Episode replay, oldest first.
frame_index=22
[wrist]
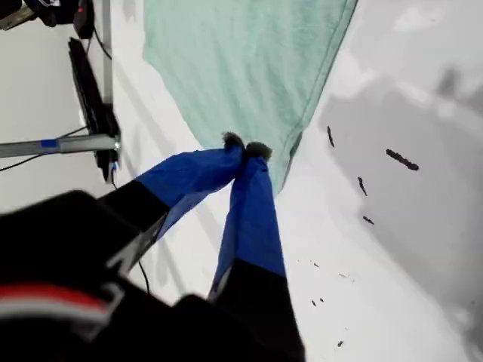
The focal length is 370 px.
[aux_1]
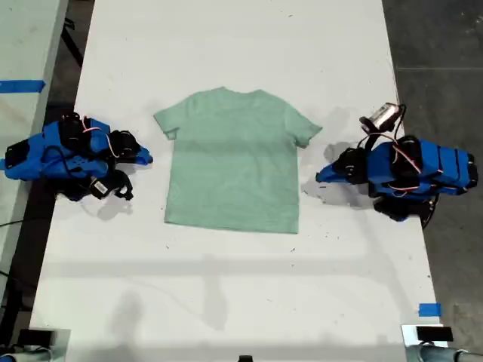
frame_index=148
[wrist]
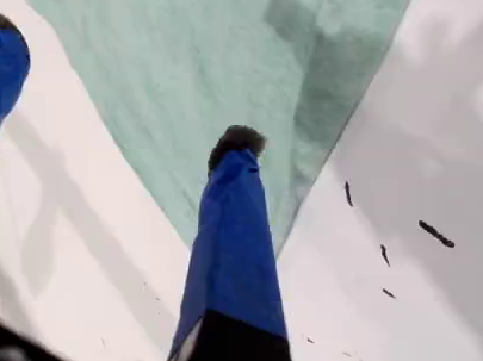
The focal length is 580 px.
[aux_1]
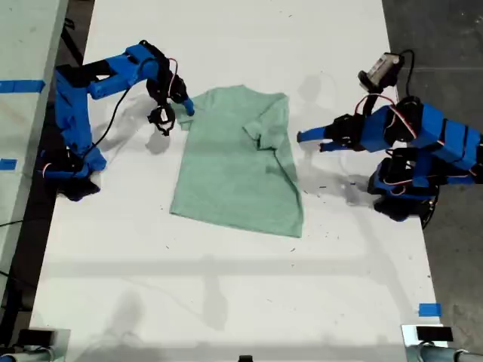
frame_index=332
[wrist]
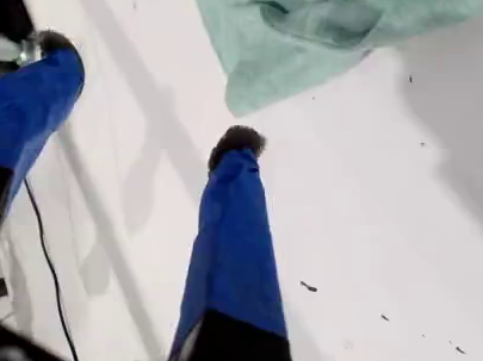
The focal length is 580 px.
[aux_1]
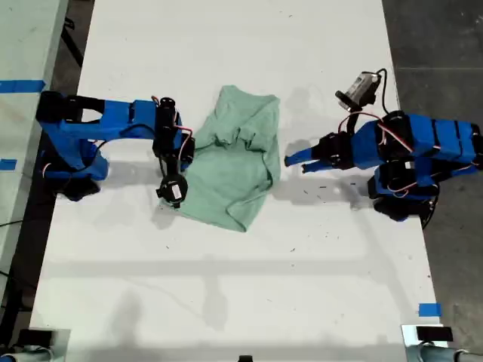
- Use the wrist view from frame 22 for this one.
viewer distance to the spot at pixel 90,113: 78.7 cm
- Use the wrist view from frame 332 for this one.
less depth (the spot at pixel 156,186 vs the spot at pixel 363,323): the spot at pixel 363,323
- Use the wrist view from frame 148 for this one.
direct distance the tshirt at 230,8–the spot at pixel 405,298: 15.2 cm
